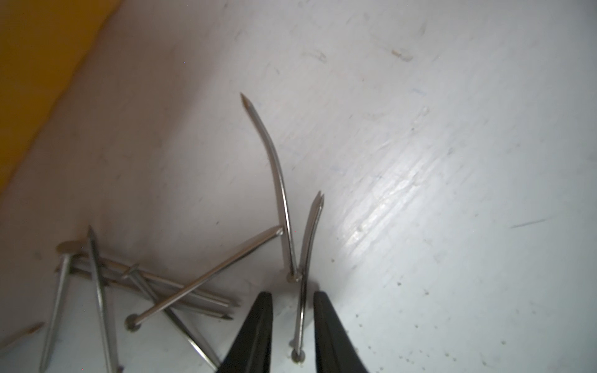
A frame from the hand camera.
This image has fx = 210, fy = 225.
pixel (x=521, y=163) depth value	86mm
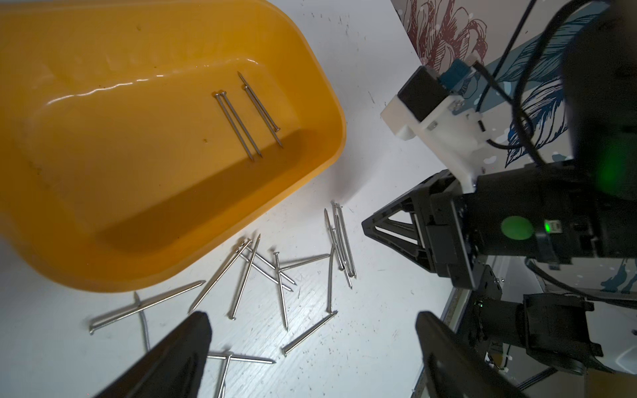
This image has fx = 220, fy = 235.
the storage box at (x=104, y=178) depth value	173mm
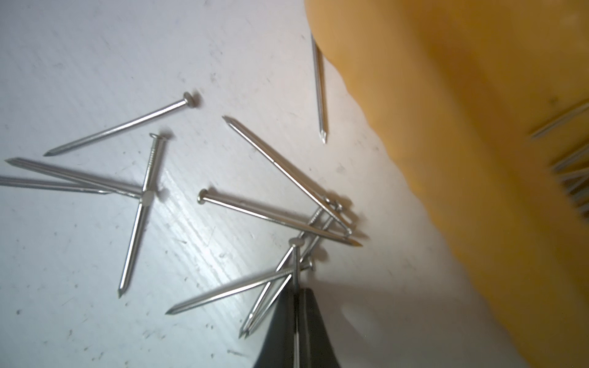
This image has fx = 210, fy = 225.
pixel (x=206, y=314) depth value	93mm
